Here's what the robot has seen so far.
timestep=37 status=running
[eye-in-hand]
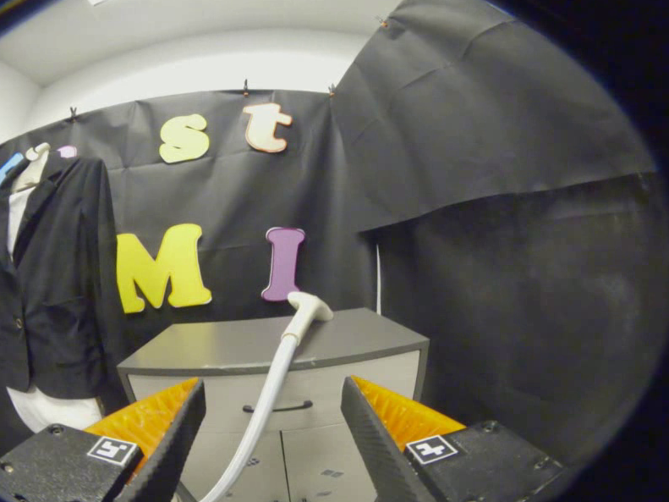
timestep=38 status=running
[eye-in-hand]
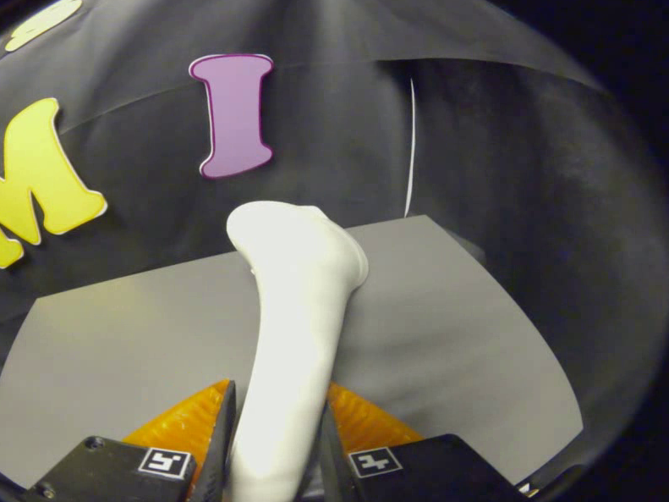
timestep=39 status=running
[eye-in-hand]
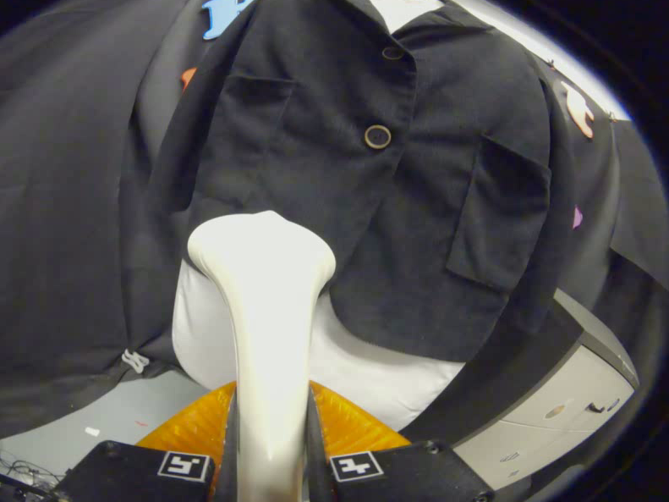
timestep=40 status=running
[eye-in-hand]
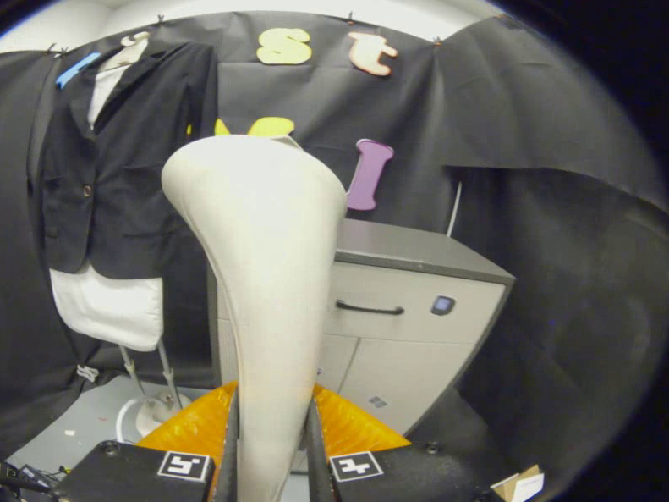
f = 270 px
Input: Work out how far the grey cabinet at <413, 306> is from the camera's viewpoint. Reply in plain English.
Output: It's 44.6 cm away.
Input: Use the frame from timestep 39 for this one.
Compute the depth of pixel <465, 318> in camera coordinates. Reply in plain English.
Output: About 22.0 cm.
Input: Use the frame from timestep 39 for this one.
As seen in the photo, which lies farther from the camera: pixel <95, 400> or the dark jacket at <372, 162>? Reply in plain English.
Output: Pixel <95, 400>, it's more distant.
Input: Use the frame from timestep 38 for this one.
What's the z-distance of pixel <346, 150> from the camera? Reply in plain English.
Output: That's 53.9 cm.
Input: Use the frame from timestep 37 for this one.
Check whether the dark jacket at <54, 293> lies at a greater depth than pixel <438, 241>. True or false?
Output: false
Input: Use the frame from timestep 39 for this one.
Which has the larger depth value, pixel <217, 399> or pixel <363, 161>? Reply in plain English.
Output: I'd go with pixel <363, 161>.
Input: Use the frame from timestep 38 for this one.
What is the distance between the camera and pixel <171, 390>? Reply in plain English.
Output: Roughly 13.1 cm.
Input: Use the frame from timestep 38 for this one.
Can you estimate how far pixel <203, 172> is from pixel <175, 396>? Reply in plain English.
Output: Around 48.5 cm.
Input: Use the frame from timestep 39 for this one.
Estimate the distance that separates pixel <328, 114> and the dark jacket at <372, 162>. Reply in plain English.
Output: 6.1 cm
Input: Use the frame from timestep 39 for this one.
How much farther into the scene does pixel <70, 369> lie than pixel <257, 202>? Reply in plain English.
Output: Estimated 21.3 cm.
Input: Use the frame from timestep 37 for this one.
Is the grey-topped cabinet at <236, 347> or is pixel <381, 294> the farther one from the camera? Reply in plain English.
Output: It's pixel <381, 294>.
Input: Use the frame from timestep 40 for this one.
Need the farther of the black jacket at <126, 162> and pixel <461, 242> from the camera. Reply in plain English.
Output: Pixel <461, 242> lies farther out.
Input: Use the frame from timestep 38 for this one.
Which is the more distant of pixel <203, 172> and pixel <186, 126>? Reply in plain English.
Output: That would be pixel <203, 172>.
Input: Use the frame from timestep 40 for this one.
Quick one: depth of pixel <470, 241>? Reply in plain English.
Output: 87.4 cm.
